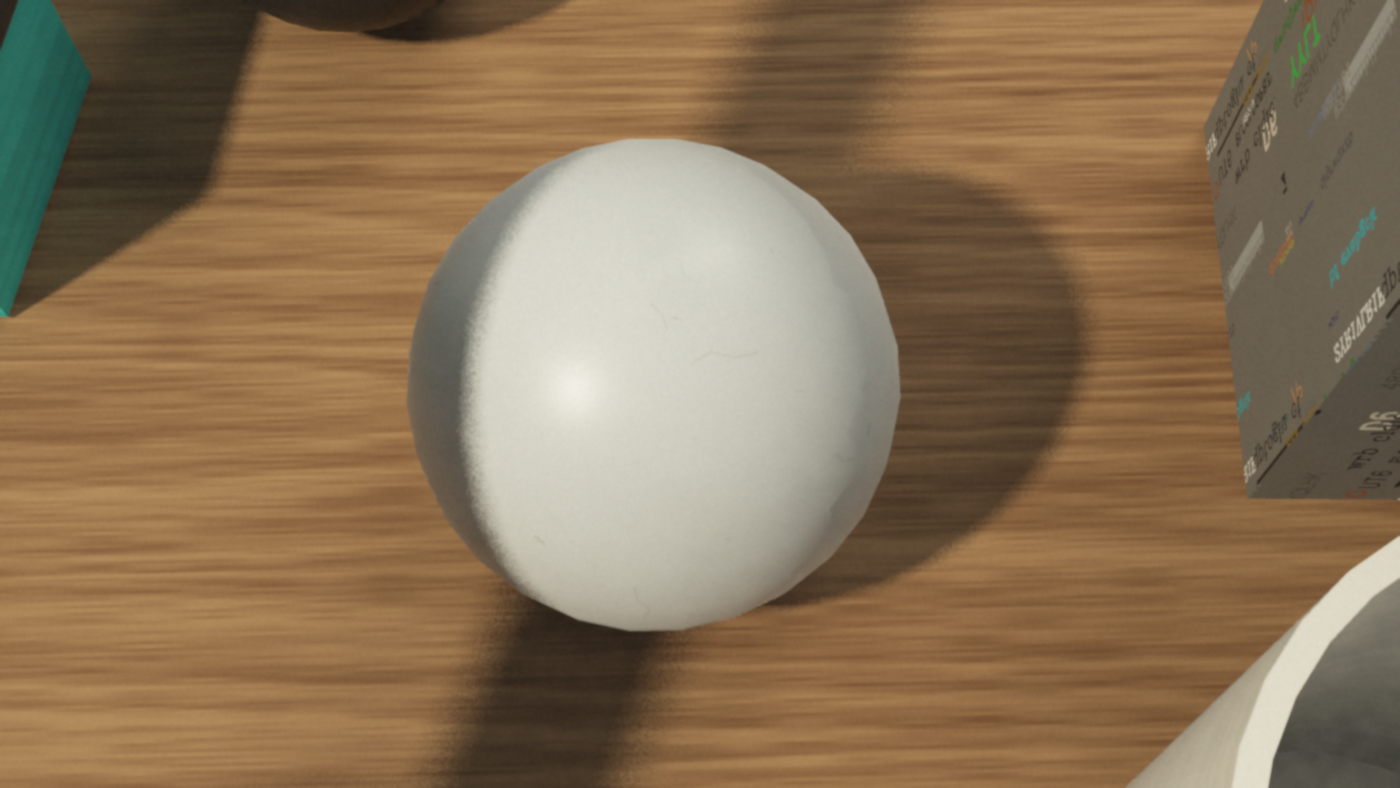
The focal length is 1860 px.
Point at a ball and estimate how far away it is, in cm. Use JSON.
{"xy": [653, 384], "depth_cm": 22.0}
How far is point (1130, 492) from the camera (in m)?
0.283
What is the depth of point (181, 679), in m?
0.271
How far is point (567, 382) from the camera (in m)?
0.221
